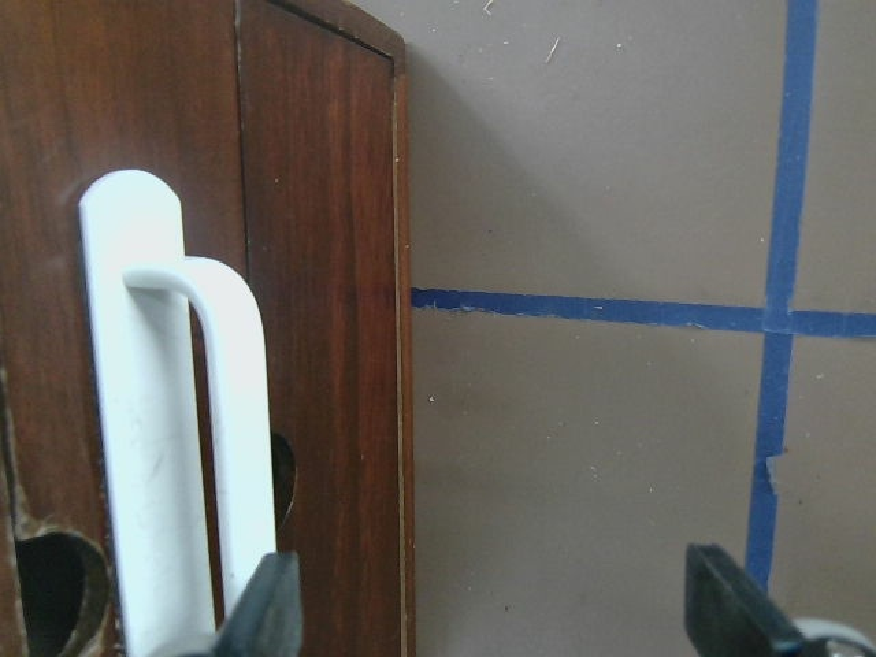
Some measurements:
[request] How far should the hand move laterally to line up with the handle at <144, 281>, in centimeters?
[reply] 8.3 cm to the left.
